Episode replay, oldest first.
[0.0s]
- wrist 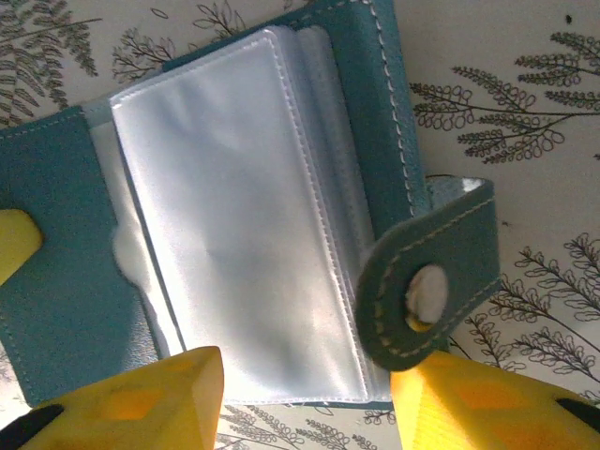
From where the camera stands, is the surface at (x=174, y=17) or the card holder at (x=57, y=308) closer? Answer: the surface at (x=174, y=17)
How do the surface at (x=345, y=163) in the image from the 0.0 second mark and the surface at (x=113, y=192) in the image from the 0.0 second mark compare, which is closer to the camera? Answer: the surface at (x=345, y=163) in the image from the 0.0 second mark
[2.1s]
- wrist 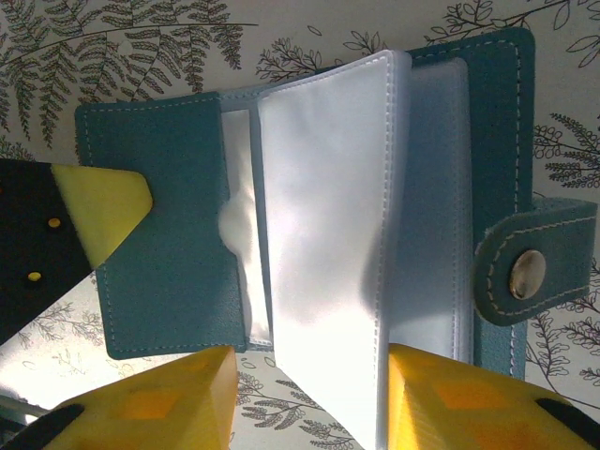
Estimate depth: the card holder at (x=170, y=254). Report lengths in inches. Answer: approx. 5.8 in
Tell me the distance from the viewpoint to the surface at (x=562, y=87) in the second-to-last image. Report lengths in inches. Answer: approx. 2.9 in
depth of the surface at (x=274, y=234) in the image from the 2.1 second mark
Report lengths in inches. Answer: approx. 5.1 in
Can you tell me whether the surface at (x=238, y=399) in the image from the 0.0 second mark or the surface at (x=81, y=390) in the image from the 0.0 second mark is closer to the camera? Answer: the surface at (x=81, y=390) in the image from the 0.0 second mark
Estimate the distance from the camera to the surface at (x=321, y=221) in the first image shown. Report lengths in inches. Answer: approx. 3.4 in
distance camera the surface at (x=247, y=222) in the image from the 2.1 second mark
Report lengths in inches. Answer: approx. 5.5 in
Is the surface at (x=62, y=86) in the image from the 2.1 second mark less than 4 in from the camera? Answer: no
